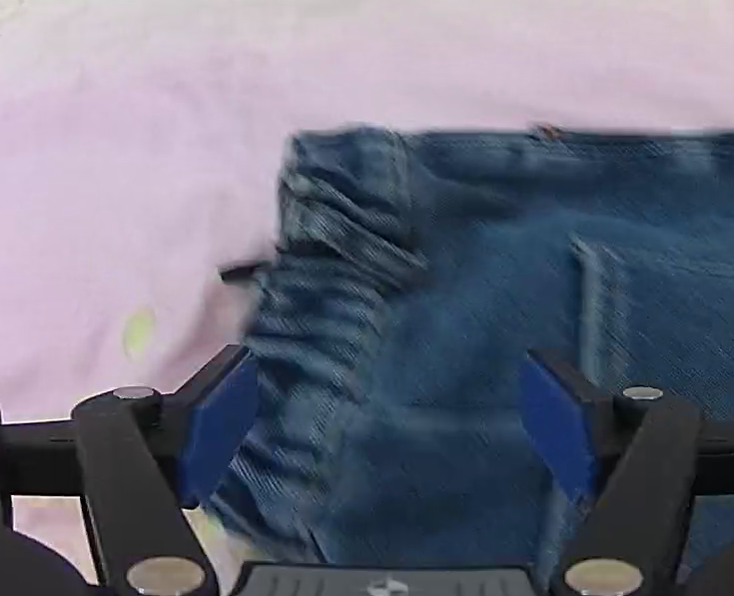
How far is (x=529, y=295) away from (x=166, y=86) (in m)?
0.234

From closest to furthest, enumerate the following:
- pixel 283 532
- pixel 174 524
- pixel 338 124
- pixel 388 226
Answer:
pixel 174 524 → pixel 283 532 → pixel 388 226 → pixel 338 124

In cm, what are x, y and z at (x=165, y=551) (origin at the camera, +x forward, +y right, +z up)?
(6.9, -2.0, -2.6)

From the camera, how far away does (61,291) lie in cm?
30.0

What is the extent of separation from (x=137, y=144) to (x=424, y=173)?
16.5 centimetres

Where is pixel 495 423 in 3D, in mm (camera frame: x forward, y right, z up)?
(211, 37, -37)

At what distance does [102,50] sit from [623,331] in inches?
12.64

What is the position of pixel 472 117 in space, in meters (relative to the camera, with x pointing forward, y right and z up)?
(0.331, 0.049, 0.083)

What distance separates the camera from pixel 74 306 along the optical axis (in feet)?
0.966

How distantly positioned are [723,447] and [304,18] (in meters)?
0.345

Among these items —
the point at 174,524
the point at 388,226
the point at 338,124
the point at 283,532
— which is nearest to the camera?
the point at 174,524

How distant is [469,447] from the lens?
0.209m

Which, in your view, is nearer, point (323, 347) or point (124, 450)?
point (124, 450)

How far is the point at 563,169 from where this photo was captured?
0.796ft

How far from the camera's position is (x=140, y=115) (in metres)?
0.351

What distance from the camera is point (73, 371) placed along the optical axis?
10.96 inches

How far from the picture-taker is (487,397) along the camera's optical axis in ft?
0.701

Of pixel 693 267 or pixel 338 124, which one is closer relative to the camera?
pixel 693 267

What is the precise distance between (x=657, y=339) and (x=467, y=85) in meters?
0.180

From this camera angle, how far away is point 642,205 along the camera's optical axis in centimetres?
23.4

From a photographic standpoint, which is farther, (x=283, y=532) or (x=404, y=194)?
(x=404, y=194)

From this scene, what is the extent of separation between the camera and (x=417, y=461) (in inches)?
8.22

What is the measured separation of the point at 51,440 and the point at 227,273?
0.688ft
